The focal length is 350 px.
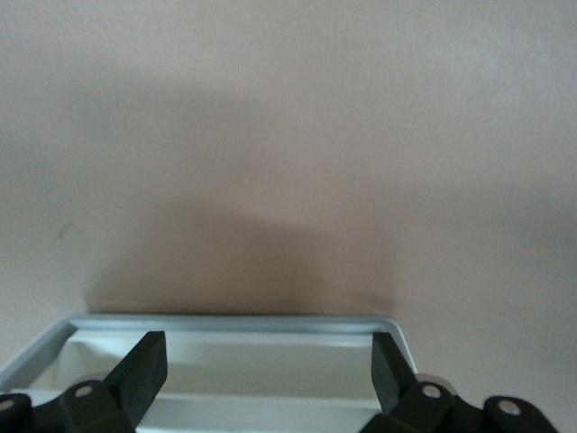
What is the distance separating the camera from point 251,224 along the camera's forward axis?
26.3 cm

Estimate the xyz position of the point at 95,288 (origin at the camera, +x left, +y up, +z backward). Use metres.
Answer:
(0.168, -0.058, -0.297)

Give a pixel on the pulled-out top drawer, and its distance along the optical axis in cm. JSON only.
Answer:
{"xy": [233, 323], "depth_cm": 28.1}

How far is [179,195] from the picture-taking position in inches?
10.22

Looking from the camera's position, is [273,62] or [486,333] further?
[486,333]

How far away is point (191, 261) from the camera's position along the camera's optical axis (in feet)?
0.915

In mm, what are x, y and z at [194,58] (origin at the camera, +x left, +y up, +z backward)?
(63, 105, -224)

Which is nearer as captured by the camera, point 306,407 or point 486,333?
point 306,407

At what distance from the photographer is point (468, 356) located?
0.288m

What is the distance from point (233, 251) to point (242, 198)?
0.044 metres

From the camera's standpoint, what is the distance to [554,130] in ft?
0.724

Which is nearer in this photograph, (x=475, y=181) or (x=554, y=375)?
(x=475, y=181)

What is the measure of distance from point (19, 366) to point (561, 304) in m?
0.399

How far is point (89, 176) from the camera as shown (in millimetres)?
260

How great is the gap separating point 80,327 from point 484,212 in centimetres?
32.9

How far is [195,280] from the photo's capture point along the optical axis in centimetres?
28.5

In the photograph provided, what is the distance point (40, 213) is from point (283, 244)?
0.196m

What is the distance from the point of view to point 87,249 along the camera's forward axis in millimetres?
284
